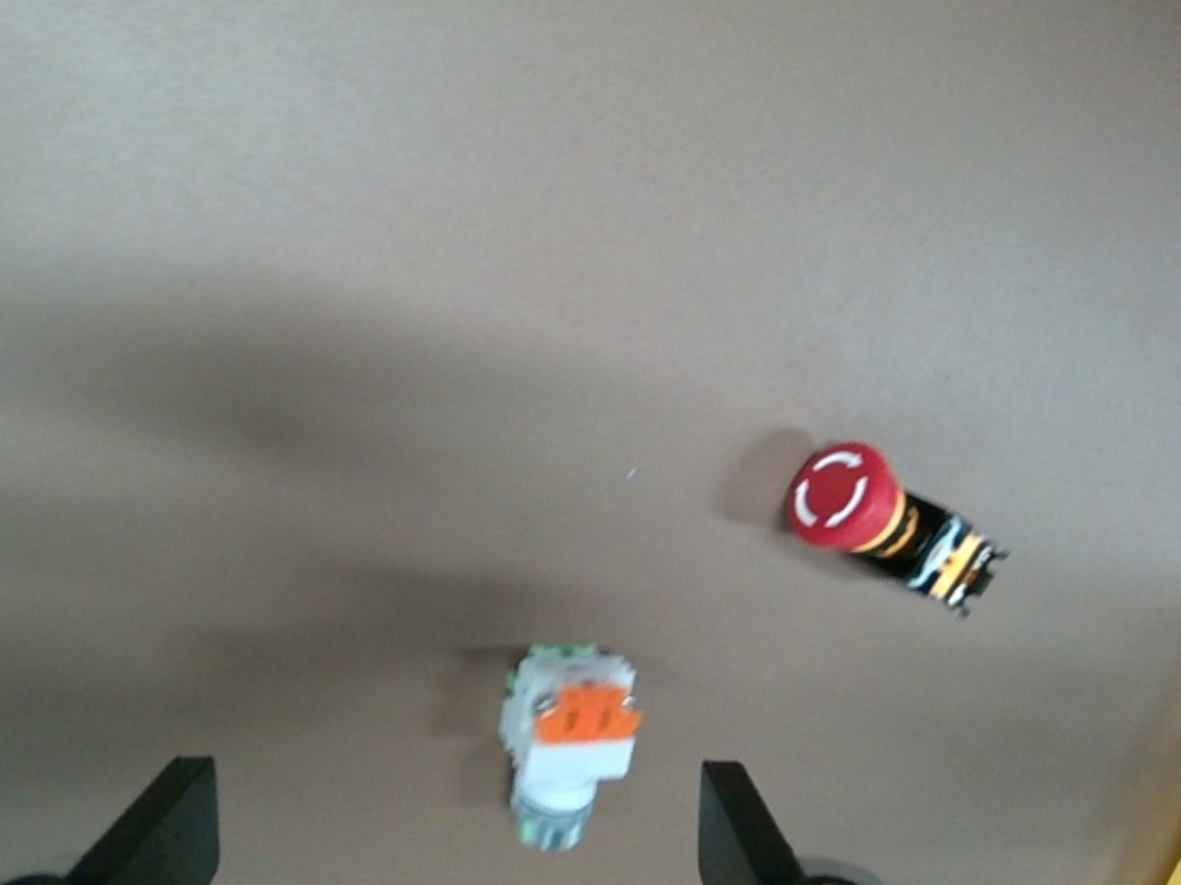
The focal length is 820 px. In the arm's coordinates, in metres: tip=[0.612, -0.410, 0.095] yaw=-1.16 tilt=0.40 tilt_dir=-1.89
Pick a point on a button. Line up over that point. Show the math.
Button: at (568, 733)
Spot straight below the gripper: (381, 565)
Error right in the picture ≈ 0.051 m
Error up in the picture ≈ -0.054 m
Picture right, in the arm's axes = (cos(yaw), sin(yaw)) = (cos(-1.16), sin(-1.16)) = (0.399, -0.917)
Picture up, in the arm's axes = (-sin(yaw), cos(yaw)) = (0.917, 0.399)
Move = error right × picture right + error up × picture up = 0.051 × (0.399, -0.917) + (-0.054) × (0.917, 0.399) = (-0.029, -0.068) m
Goal = tip + move = (0.612, -0.410) + (-0.029, -0.068) = (0.583, -0.478) m
Length of the move = √((-0.029)² + (-0.068)²) = 0.074 m
Lined up to begin with (within 0.02 m)? 0.074 ≥ 0.02, so no
